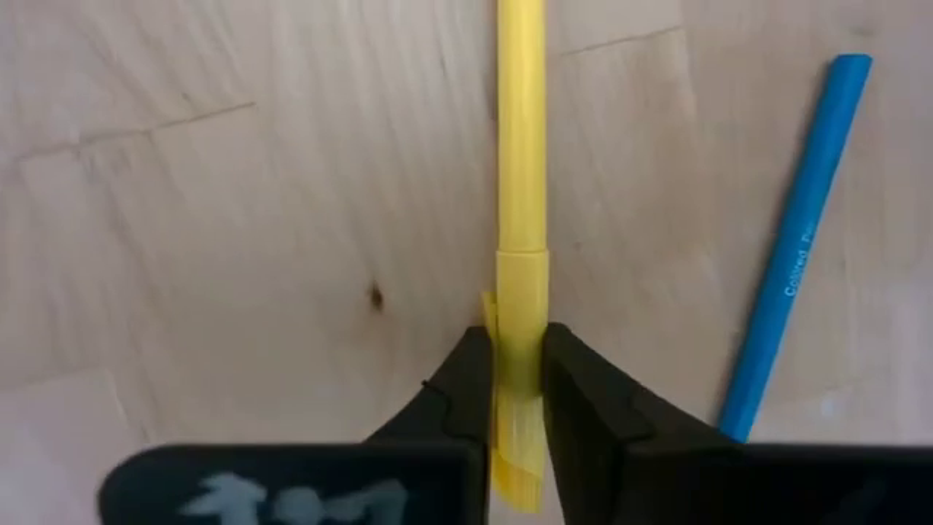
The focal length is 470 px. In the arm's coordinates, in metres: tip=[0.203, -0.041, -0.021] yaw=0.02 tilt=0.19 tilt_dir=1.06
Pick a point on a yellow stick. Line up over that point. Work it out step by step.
Yellow stick: at (516, 315)
Spot straight below the gripper: (515, 343)
Gap right in the picture ≈ -0.002 m
Gap up in the picture ≈ 0.010 m
Picture right, in the arm's axes = (cos(yaw), sin(yaw)) = (cos(0.02), sin(0.02)) = (1.000, 0.020)
Picture up, in the arm's axes = (-sin(yaw), cos(yaw)) = (-0.020, 1.000)
Move = gap right * picture right + gap up * picture up = -0.002 * (1.000, 0.020) + 0.010 * (-0.020, 1.000) = (-0.002, 0.010) m
New position = tip + move = (0.203, -0.041) + (-0.002, 0.010) = (0.201, -0.031) m
Length of the move = sqrt((-0.002)^2 + 0.010^2) = 0.010 m
Lined up already (within 0.02 m)? 0.010 < 0.02, so yes
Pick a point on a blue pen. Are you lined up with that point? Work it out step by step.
Blue pen: at (847, 79)
Spot straight below the gripper: (515, 343)
Gap right in the picture ≈ 0.067 m
Gap up in the picture ≈ 0.059 m
Picture right, in the arm's axes = (cos(yaw), sin(yaw)) = (cos(0.02), sin(0.02)) = (1.000, 0.020)
Picture up, in the arm's axes = (-sin(yaw), cos(yaw)) = (-0.020, 1.000)
Move = gap right * picture right + gap up * picture up = 0.067 * (1.000, 0.020) + 0.059 * (-0.020, 1.000) = (0.066, 0.060) m
New position = tip + move = (0.203, -0.041) + (0.066, 0.060) = (0.269, 0.019) m
Length of the move = sqrt(0.066^2 + 0.060^2) = 0.089 m
Lined up (within 0.02 m)? 0.089 >= 0.02, so no
